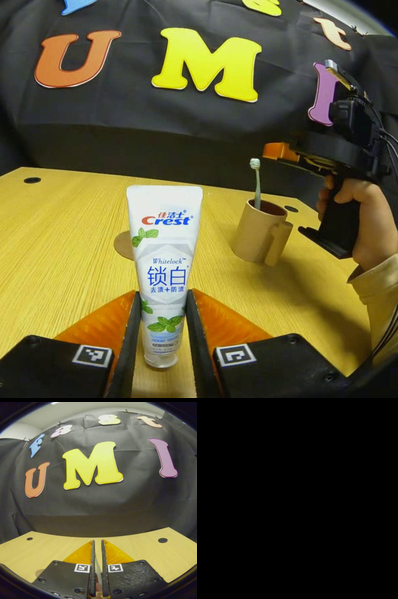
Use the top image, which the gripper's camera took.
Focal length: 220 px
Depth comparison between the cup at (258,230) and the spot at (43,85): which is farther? The spot at (43,85)
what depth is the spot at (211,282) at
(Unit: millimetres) Approximately 261 millimetres
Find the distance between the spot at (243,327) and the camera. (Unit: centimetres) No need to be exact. Approximately 9 centimetres
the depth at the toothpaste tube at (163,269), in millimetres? Approximately 108 millimetres
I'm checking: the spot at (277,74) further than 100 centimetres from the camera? No
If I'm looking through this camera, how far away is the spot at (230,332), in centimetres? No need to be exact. Approximately 9 centimetres
